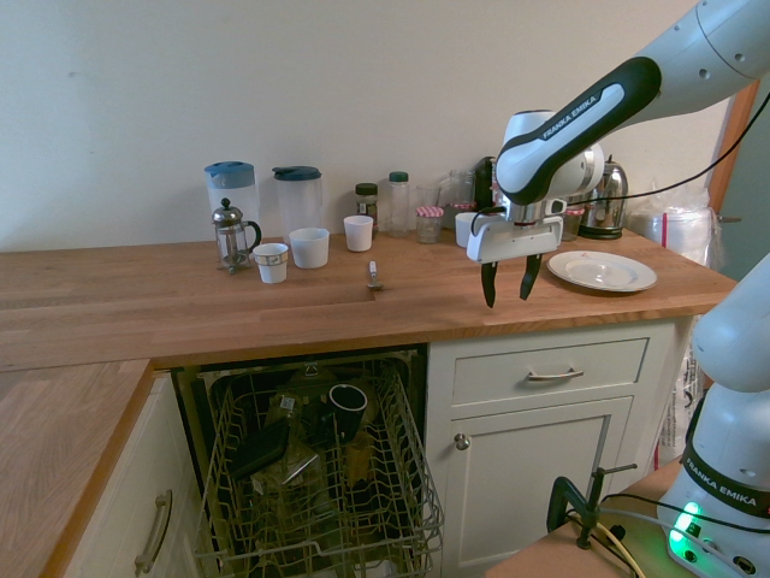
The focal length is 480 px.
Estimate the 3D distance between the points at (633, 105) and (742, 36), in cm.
11.3
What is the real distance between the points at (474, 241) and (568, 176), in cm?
19.4
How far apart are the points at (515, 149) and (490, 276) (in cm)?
25.9
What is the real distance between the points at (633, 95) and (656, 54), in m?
0.050
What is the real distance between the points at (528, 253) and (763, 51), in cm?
45.4
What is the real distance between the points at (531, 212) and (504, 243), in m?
0.071
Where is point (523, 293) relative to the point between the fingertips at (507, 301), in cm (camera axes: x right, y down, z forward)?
3.7, -1.6, 1.3
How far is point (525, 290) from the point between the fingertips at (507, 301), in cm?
4.4
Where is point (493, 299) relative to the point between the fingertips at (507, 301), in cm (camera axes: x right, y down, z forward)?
-3.4, -0.5, -3.5
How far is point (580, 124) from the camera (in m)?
0.617
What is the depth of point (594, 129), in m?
0.604
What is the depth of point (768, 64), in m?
0.512
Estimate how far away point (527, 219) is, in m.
0.834
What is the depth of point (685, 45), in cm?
53.8
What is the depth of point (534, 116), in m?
0.774
